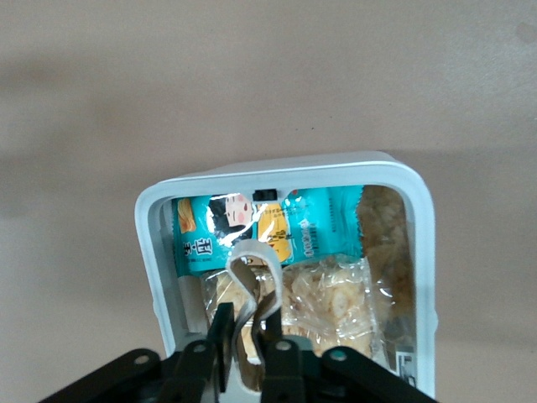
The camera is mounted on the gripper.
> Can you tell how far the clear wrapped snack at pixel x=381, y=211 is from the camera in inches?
7.5 in
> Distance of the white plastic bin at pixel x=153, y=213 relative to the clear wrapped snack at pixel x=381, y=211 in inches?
5.1 in
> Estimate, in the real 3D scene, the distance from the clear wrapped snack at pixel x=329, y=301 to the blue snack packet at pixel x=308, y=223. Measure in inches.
1.6 in
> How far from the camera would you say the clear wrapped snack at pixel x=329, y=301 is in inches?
6.6 in
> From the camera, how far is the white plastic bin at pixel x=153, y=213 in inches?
6.6 in
